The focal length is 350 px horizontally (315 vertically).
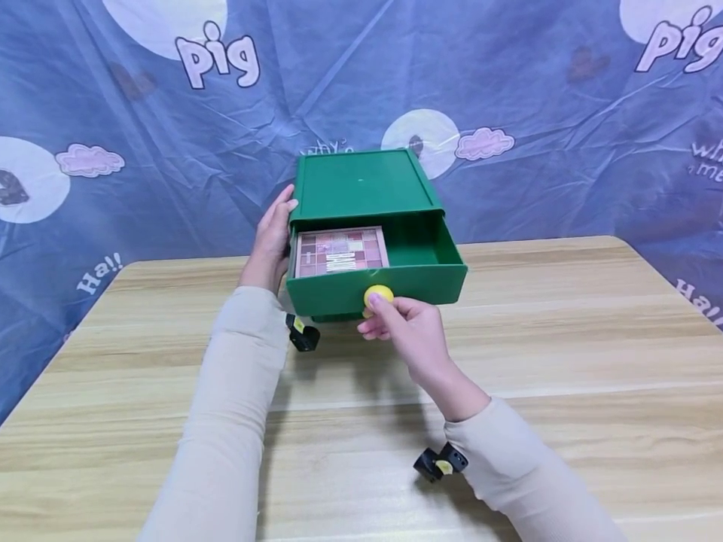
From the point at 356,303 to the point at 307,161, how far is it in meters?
0.285

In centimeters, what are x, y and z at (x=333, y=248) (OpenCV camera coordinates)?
(-3.4, -3.1, 42.3)

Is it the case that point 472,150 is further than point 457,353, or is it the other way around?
point 472,150

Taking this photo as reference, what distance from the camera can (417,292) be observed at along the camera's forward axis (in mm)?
375

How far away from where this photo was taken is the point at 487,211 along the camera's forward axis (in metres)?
0.658

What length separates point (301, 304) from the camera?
14.72 inches

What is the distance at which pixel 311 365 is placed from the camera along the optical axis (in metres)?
0.499

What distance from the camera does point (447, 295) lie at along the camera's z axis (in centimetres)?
38.2

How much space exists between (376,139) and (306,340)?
0.368m

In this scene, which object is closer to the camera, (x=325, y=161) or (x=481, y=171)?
(x=325, y=161)

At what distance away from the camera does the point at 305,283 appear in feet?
1.153

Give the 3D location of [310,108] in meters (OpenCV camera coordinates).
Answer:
(-0.075, -0.264, 0.510)

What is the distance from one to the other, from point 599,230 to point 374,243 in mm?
533

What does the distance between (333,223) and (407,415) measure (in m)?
0.285

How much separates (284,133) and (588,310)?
22.38 inches

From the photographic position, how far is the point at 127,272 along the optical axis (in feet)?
2.217

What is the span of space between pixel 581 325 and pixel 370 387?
0.340 meters

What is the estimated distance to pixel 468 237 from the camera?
698mm

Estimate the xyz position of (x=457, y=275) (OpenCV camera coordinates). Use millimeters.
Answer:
(100, 5, 363)

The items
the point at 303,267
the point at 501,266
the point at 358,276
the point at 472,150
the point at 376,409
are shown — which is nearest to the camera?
the point at 358,276

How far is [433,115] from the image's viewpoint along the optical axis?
531 millimetres

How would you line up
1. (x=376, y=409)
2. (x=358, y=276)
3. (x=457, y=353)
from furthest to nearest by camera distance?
(x=457, y=353) → (x=376, y=409) → (x=358, y=276)

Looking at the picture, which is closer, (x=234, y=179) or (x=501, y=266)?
(x=234, y=179)
